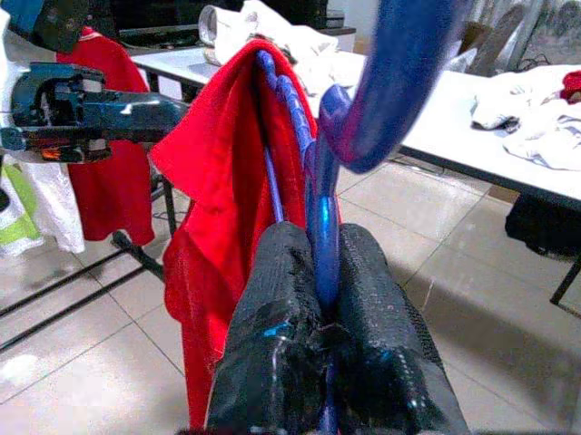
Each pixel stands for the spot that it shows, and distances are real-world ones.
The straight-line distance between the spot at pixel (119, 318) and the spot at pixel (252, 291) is 1252 millimeters.
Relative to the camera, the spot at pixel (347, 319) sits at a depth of 65 millimeters.
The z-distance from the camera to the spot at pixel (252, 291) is 66 millimeters.
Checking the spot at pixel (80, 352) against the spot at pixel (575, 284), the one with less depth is the spot at pixel (80, 352).
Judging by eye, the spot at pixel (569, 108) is 620 millimeters from the camera.
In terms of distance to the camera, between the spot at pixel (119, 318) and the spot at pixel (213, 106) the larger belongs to the spot at pixel (119, 318).
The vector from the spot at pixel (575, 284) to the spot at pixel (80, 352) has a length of 1651 millimeters.
